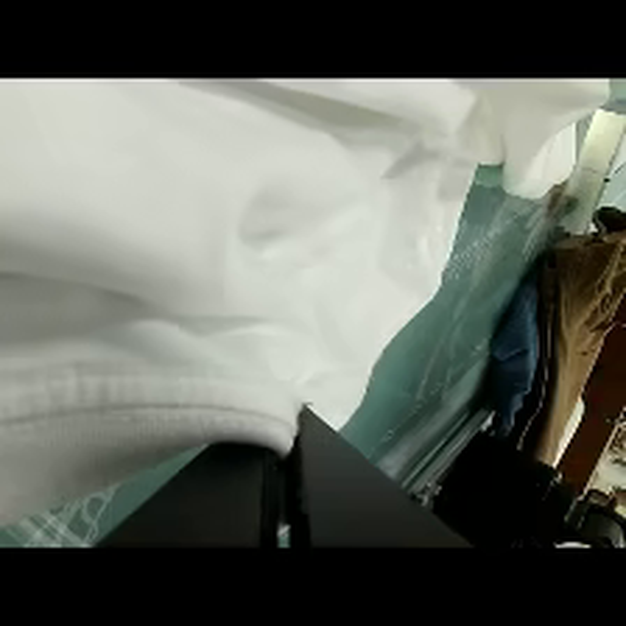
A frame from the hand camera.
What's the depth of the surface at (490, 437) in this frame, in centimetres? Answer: I'd say 57.3 cm.
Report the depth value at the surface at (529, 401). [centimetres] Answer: The camera is 58.8 cm from the surface at (529, 401).
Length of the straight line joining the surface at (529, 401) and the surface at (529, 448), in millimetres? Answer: I'd say 60 mm.
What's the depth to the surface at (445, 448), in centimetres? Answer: 54.4 cm or so.
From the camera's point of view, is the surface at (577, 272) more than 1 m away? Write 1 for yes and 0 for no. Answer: 0
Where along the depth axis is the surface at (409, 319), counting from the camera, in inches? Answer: Close to 14.1 in.
